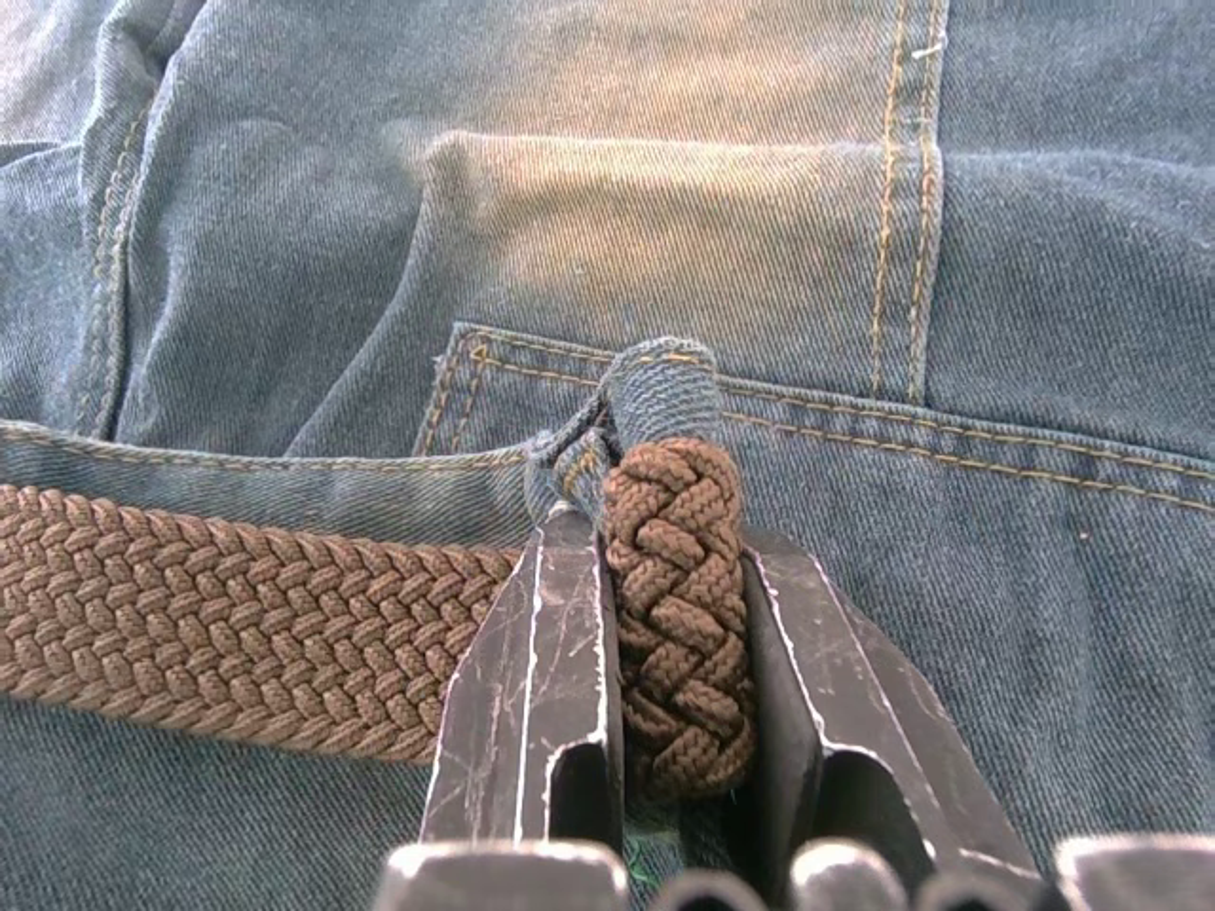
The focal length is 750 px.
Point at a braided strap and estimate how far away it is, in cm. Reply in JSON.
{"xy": [672, 501], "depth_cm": 8.0}
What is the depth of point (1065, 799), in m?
0.102
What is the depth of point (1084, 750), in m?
0.104
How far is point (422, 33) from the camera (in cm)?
19.5
